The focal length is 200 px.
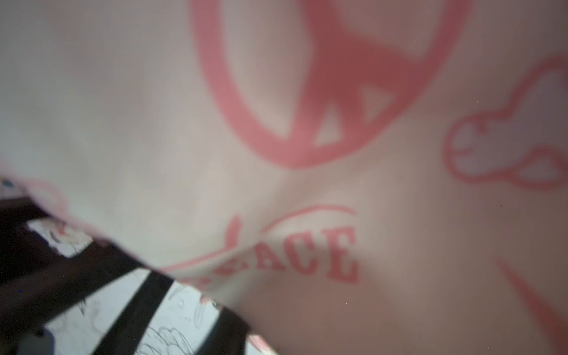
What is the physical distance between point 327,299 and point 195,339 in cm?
15.9

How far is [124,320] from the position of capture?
3.13 inches

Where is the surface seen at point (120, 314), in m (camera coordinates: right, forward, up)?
(-0.065, 0.081, -0.054)

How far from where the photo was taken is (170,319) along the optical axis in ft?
0.592

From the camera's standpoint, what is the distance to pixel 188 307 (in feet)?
0.569

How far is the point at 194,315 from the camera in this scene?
0.173 m

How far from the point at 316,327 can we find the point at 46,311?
0.083 metres

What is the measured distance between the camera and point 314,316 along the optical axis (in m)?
0.065

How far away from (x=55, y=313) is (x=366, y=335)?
0.322ft

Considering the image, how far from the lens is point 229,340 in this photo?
0.065 m

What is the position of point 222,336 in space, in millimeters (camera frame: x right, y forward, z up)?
(-18, 63, -48)

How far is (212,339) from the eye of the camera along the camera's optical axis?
2.44 inches

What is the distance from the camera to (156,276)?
86 millimetres
